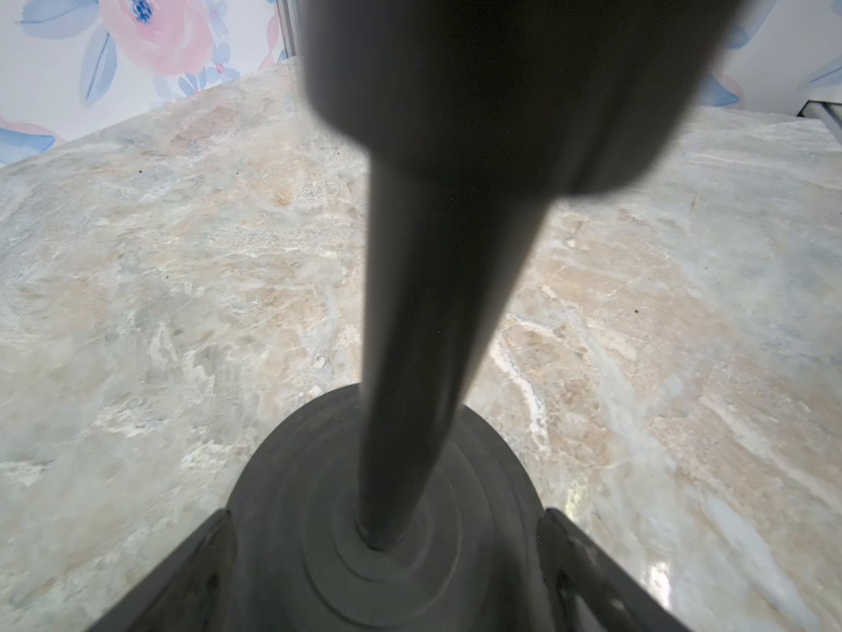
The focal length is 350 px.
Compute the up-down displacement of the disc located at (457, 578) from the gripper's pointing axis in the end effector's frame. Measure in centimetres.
2.4 centimetres down

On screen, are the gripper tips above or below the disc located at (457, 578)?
Above

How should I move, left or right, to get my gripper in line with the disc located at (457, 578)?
Right

